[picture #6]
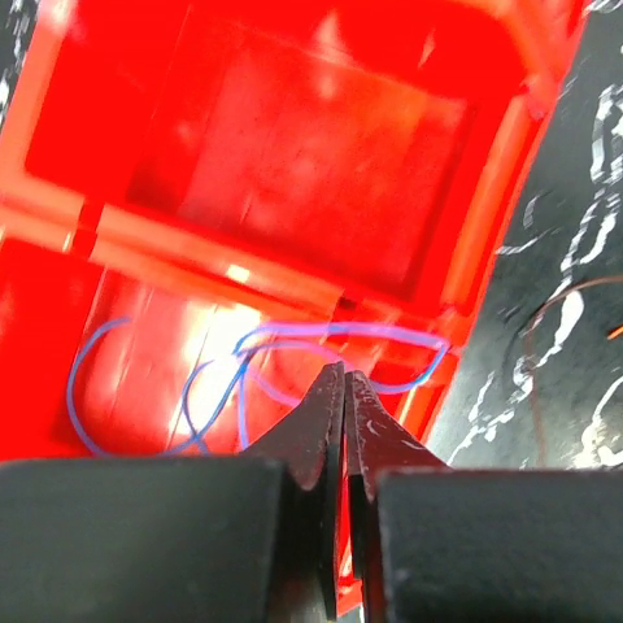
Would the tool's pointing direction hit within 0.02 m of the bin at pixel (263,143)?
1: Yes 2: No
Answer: 2
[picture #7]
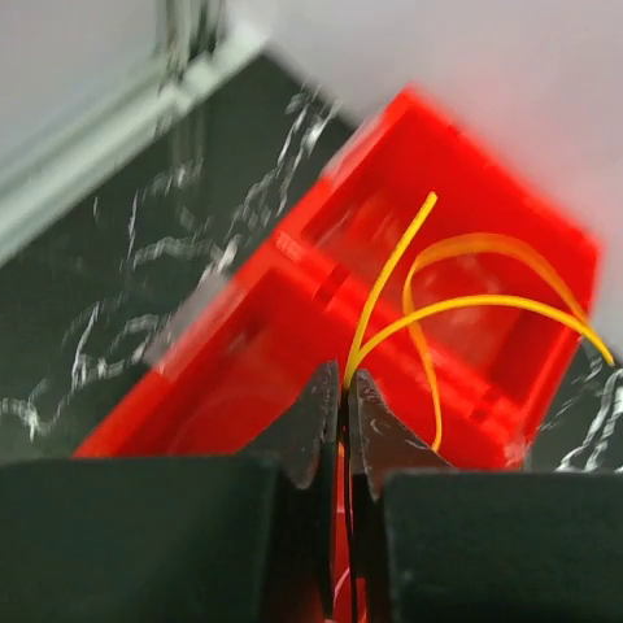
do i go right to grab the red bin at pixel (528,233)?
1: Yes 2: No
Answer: 1
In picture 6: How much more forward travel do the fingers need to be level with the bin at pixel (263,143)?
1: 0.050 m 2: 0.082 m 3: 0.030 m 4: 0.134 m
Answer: 4
